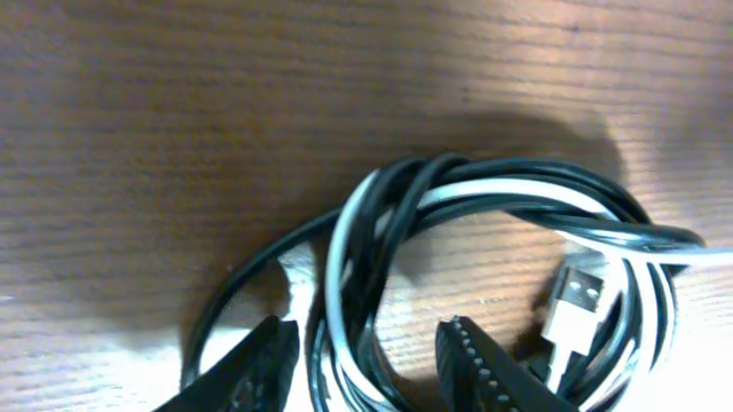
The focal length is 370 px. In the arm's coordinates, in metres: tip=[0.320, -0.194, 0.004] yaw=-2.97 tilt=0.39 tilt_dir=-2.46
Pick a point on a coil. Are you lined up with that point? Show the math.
Coil: pixel (493, 196)
Spot straight below the gripper: (365, 338)
Gap right in the image: about 0.033 m
Gap up in the image: about 0.035 m
Image right, in the arm's axes = (cos(yaw), sin(yaw)) = (cos(-2.97), sin(-2.97)) = (-0.985, -0.171)
Image up, in the arm's axes = (-sin(yaw), cos(yaw)) = (0.171, -0.985)
Move = gap right * image right + gap up * image up = 0.033 * (-0.985, -0.171) + 0.035 * (0.171, -0.985) = (-0.027, -0.040) m
Goal = tip + move = (0.320, -0.194) + (-0.027, -0.040) = (0.293, -0.234) m
Length of the move = sqrt((-0.027)^2 + (-0.040)^2) = 0.048 m
Lined up (within 0.02 m)? 0.048 >= 0.02, so no
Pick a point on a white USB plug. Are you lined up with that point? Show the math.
White USB plug: pixel (574, 303)
Spot straight below the gripper: (365, 338)
Gap right in the image: about 0.072 m
Gap up in the image: about -0.004 m
Image right, in the arm's axes = (cos(yaw), sin(yaw)) = (cos(-2.97), sin(-2.97)) = (-0.985, -0.171)
Image up, in the arm's axes = (-sin(yaw), cos(yaw)) = (0.171, -0.985)
Move = gap right * image right + gap up * image up = 0.072 * (-0.985, -0.171) + (-0.004) * (0.171, -0.985) = (-0.072, -0.008) m
Goal = tip + move = (0.320, -0.194) + (-0.072, -0.008) = (0.248, -0.202) m
Length of the move = sqrt((-0.072)^2 + (-0.008)^2) = 0.072 m
Lined up (within 0.02 m)? 0.072 >= 0.02, so no
